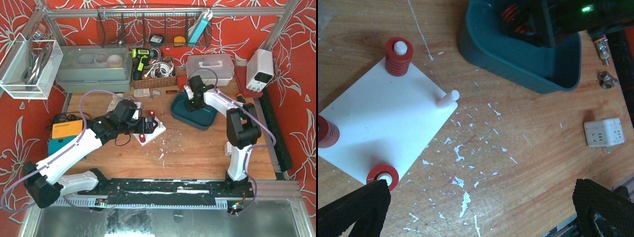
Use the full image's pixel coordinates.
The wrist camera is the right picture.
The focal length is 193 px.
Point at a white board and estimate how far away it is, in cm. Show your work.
Pixel: (382, 123)
Endpoints: (341, 170), (419, 70)
Span in the image = sqrt((419 - 341)^2 + (170 - 70)^2) = 127 px
True span: about 15.8 cm
Distance from the camera = focal length * true span / span in the image = 193 * 15.8 / 127 = 24.0 cm
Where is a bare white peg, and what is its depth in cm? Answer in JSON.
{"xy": [447, 100], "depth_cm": 24.2}
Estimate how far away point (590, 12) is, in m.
0.226
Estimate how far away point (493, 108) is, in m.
0.343
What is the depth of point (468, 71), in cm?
33.1
